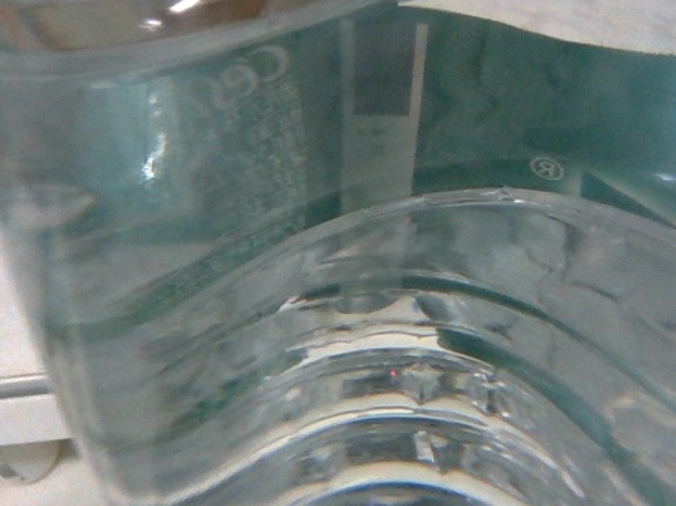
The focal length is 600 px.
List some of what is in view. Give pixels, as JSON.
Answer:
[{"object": "clear ribbed water bottle", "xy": [423, 310]}]

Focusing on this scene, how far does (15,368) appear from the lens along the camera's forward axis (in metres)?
0.310

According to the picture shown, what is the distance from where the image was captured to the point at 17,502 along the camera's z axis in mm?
567

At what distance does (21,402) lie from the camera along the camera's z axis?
299 millimetres

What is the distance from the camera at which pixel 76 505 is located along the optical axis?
0.559 m

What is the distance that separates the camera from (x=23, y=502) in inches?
22.31
